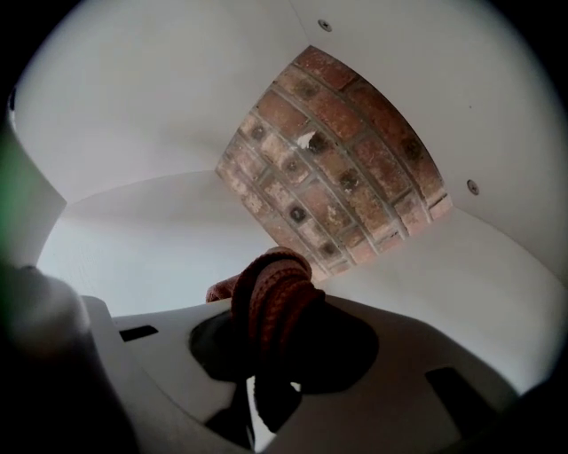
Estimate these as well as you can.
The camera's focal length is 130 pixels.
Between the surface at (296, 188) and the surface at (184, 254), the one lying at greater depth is the surface at (296, 188).
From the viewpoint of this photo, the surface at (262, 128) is 8.9 inches away.
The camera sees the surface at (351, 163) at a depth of 7.7 inches.
